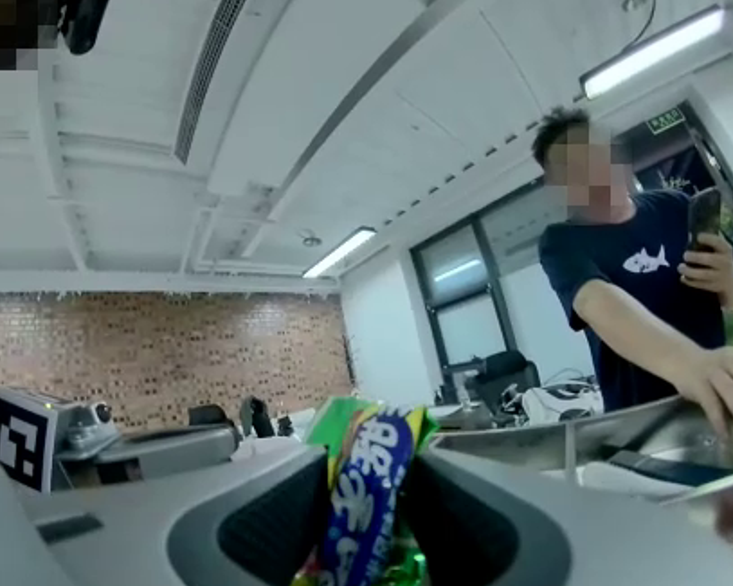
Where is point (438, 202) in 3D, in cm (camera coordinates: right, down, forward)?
(84.7, -107.3, 310.7)

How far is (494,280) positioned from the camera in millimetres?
2966

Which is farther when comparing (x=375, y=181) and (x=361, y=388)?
(x=361, y=388)

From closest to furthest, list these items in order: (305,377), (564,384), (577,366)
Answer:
(564,384)
(577,366)
(305,377)

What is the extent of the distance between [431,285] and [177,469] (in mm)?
3657

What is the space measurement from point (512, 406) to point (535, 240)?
6.246ft

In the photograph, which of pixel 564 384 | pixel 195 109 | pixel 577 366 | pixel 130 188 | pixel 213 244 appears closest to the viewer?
pixel 195 109

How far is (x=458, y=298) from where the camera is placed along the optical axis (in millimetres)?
3294

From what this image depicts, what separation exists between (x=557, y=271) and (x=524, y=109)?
95.79 inches

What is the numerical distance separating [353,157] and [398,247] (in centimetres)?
156.9

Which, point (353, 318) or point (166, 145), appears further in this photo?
point (353, 318)

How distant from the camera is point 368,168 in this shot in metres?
2.54

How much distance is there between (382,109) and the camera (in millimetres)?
1905

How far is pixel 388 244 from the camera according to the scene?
3.71 m

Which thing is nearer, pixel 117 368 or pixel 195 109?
pixel 195 109

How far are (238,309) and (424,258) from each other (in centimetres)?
266.7

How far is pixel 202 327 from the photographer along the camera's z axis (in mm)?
3185

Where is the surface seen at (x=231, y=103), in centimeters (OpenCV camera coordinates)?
(-80.0, -113.5, 136.5)

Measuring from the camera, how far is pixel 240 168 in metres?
1.67

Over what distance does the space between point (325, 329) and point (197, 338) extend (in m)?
1.90

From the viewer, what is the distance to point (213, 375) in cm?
306.9

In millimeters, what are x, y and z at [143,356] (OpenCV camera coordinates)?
(-2629, 705, 2637)

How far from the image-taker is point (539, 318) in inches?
102.43
